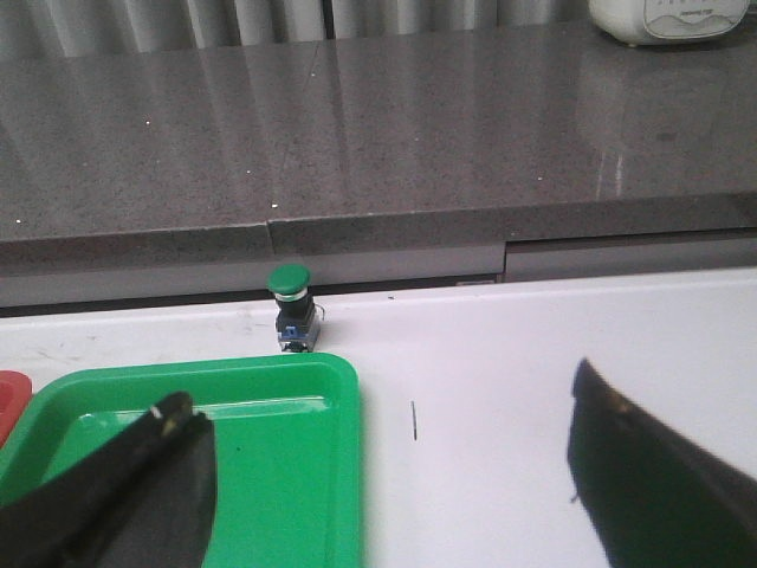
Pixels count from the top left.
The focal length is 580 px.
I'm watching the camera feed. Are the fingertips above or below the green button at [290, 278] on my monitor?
Below
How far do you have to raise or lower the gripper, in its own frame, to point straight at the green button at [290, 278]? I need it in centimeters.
11.0cm down
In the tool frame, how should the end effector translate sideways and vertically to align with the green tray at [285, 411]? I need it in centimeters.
7.7cm to the left, 19.9cm down
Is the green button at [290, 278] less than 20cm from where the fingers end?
No
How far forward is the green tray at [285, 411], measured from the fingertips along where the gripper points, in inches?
~11.8in
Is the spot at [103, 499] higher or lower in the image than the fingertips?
Lower
